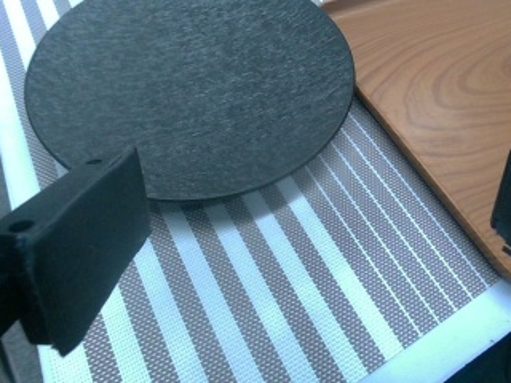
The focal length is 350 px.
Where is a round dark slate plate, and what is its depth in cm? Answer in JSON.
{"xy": [208, 82], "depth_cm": 23.9}
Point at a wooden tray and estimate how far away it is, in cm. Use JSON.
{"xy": [492, 75], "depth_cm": 26.9}
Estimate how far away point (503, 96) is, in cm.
26.0
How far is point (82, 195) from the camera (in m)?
0.07
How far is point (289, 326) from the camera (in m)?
0.18
